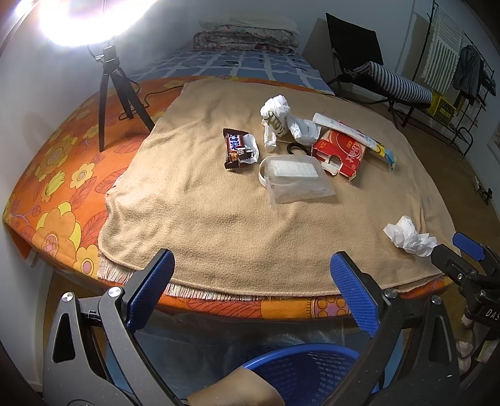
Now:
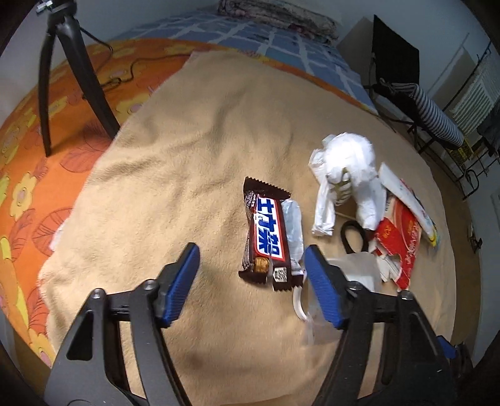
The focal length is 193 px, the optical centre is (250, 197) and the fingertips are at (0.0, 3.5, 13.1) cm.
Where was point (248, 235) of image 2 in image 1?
[226, 148]
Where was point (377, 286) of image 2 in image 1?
[319, 171]
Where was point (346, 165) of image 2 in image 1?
[270, 108]
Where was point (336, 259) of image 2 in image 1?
[280, 156]
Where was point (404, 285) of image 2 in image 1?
[349, 173]
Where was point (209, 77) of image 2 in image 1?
[198, 95]
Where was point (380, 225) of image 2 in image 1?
[317, 142]
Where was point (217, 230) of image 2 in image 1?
[213, 153]
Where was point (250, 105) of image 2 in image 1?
[225, 104]
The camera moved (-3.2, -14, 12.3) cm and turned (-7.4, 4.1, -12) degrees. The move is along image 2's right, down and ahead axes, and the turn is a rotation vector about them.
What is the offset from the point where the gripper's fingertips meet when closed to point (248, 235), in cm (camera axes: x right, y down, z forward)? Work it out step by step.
In image 1: (226, 148)
Lens distortion: small
Corrected for the turn = (226, 148) rotated by (7.4, -4.1, 12) degrees = (225, 114)
Shift in y = 114 - 235 = -121 px
Pixels from centre = 114 - 197 = -83 px
Depth = (focal length · move down - pixels from centre · move ahead) / shift = (193 · (-14) - (-83) · 12.3) / (-121) = (-2702 - (-1020.9)) / (-121) = -1681.1 / (-121) = 13.9 cm
Right of the camera = (x - centre x) · depth / focal length = (248 - 250) · 13.9 / 193 = -0.1 cm
Down from the camera = (y - centre y) · depth / focal length = (235 - 197) · 13.9 / 193 = 2.7 cm
Offset = (right, down, depth) - fingertips = (-0.1, 2.7, 13.9) - (0.0, 3.5, 13.1) = (-0.1, -0.8, 0.8) cm
Is that point where the fingertips would close? maybe
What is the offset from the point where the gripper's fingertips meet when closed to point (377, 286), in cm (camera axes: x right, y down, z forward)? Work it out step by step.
In image 1: (319, 171)
Lens distortion: too large to triangulate
Depth ≈ 14.0 cm
Right of the camera ≈ 12.1 cm
Down from the camera ≈ 8.4 cm
Offset = (right, down, depth) - fingertips = (12.1, 8.4, 14.0) - (0.0, 3.5, 13.1) = (12.1, 4.9, 0.9) cm
Is that point where the fingertips would close? no
